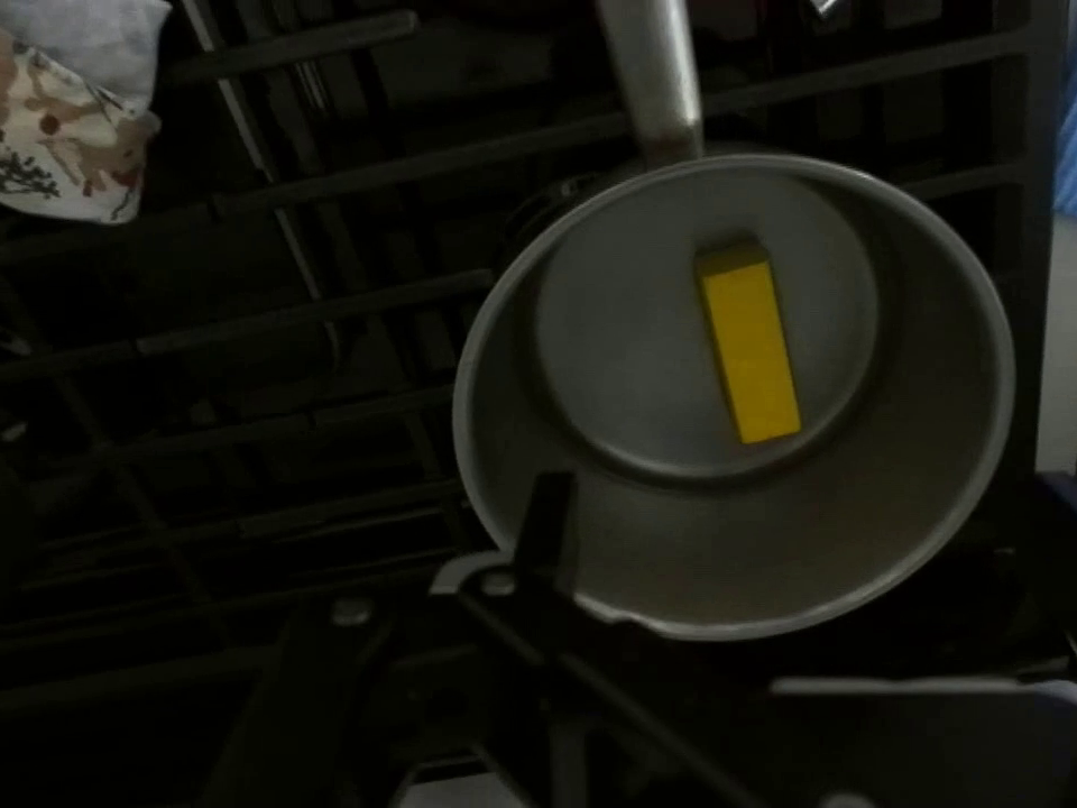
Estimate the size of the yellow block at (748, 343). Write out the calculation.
Real size ≈ 8.4 cm
Edges: (729, 247), (768, 441)
Apparent size = √((768 − 729)² + (441 − 247)²) = 198 px
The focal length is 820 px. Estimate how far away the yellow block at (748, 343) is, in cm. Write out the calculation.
Depth = focal length × real size / apparent size = 820 × 8.4 / 198 = 34.8 cm
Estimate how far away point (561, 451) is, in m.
0.371
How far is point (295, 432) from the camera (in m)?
0.394
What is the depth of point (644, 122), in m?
0.237
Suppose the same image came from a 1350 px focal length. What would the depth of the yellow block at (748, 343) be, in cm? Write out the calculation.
Depth = focal length × real size / apparent size = 1350 × 8.4 / 198 = 57.3 cm
